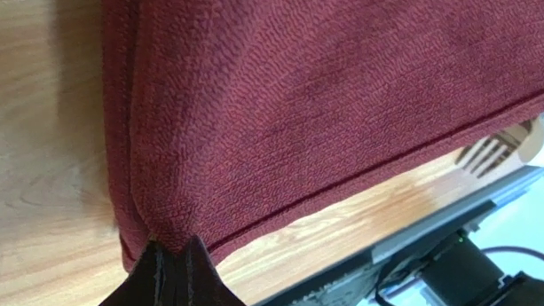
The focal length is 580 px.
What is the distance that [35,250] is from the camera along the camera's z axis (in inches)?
5.73

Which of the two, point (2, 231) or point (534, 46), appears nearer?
point (2, 231)

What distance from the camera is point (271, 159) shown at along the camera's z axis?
0.553 feet

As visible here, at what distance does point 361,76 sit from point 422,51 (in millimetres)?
26

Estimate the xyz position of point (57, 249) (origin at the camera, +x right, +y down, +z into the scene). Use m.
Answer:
(-0.060, 0.027, 0.153)

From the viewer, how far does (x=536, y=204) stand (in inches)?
34.29

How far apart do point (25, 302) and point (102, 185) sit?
0.168 feet

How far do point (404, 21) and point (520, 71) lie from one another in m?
0.100

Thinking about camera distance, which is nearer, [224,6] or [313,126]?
[224,6]

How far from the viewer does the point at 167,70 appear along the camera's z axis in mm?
111

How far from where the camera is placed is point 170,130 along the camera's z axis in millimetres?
120

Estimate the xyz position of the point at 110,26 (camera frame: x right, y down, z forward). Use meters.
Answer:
(-0.030, -0.023, 0.103)

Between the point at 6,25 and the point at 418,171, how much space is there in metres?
0.303

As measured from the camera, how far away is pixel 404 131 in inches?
8.53

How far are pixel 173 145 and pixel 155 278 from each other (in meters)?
0.030

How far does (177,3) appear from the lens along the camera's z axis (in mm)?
102

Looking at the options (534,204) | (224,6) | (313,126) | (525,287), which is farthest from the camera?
(534,204)

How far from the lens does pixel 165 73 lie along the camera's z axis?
111mm

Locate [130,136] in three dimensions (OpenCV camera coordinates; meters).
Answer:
(-0.031, -0.004, 0.122)

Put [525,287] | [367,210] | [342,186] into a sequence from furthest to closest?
[525,287] > [367,210] > [342,186]

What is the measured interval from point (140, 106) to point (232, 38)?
23mm

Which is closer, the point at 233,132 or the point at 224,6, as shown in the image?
the point at 224,6

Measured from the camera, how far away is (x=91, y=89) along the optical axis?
116 millimetres
